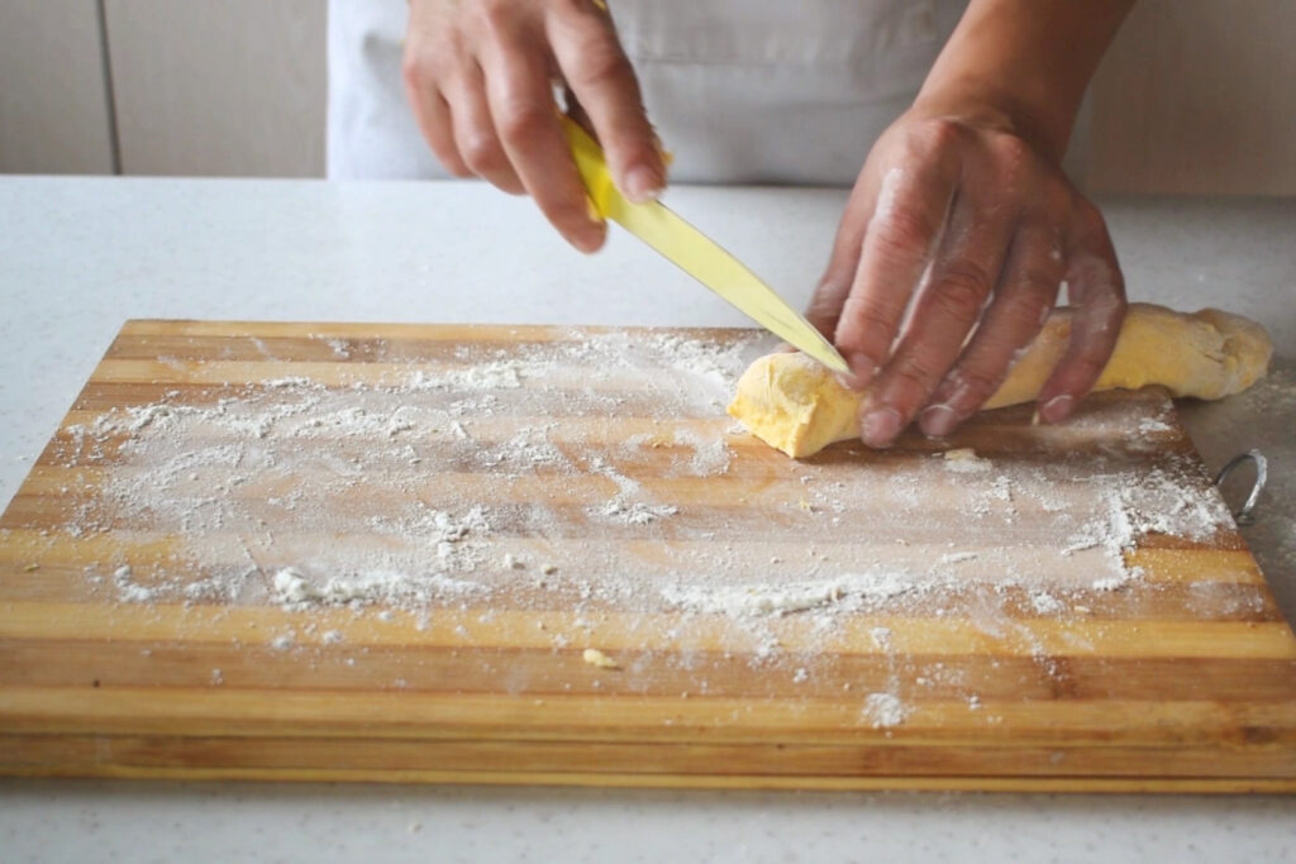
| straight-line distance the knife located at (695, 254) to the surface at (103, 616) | 30.1 centimeters. |
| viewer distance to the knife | 91.0 centimeters. |
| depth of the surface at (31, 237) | 118.4 centimeters. |
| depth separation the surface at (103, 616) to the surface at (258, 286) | 32.1 centimeters. |
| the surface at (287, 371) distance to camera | 99.6 centimeters. |
